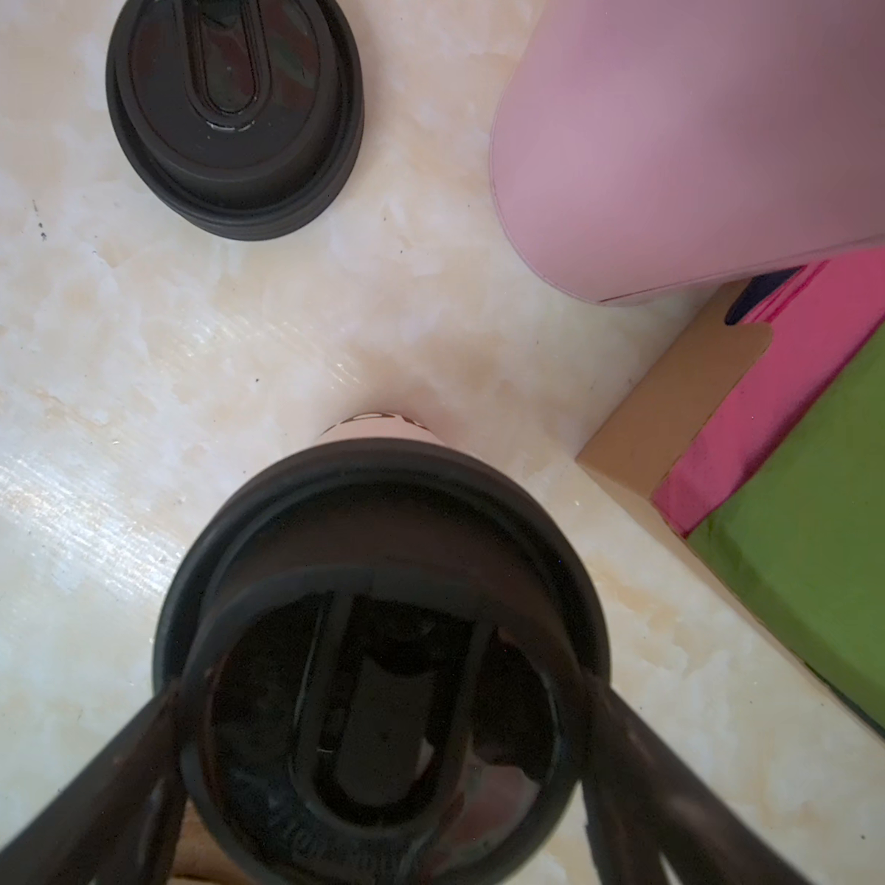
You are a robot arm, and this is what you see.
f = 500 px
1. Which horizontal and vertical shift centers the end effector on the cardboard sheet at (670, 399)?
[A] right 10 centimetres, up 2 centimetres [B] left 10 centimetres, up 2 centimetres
[A] right 10 centimetres, up 2 centimetres
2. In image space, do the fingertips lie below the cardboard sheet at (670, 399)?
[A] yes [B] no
[A] yes
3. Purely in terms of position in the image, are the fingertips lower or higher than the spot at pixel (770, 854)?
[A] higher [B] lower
[A] higher
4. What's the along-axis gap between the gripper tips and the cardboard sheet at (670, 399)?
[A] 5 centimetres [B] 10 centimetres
[B] 10 centimetres
